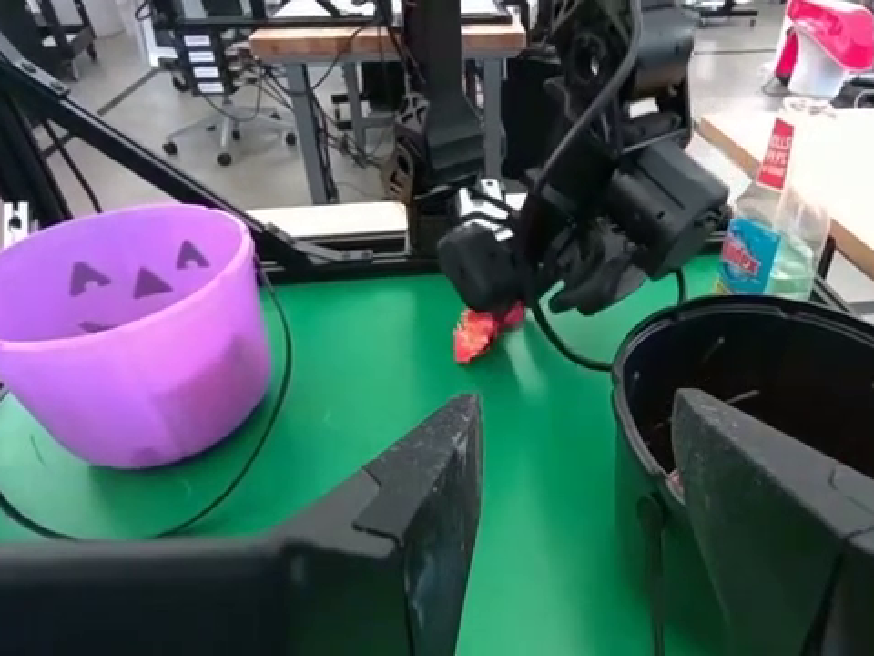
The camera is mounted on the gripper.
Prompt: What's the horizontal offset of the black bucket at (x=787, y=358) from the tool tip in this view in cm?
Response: right by 15.4

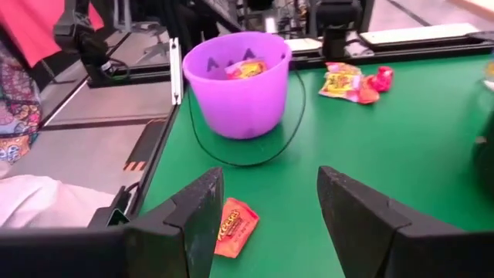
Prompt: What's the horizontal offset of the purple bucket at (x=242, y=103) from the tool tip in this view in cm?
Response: left by 1.6

